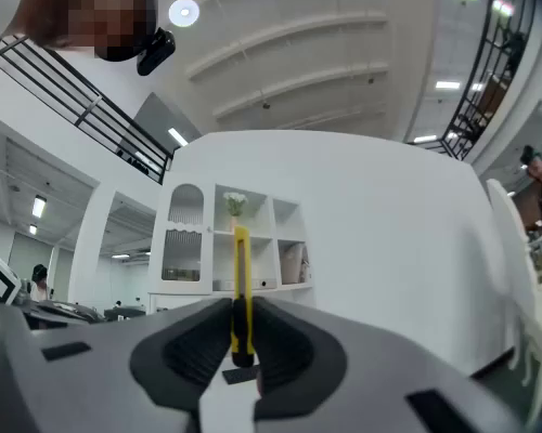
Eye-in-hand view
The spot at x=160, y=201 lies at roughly 0.72 m from the camera.
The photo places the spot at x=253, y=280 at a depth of 0.85 m.
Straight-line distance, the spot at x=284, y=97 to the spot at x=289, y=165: 3.82 m.
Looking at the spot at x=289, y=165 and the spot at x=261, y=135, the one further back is the spot at x=261, y=135.
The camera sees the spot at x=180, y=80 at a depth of 3.18 m.
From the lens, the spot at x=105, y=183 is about 1.30 m away.
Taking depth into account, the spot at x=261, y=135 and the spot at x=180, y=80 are 3.54 m apart.
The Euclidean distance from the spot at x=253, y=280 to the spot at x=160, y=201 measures 0.65 m.
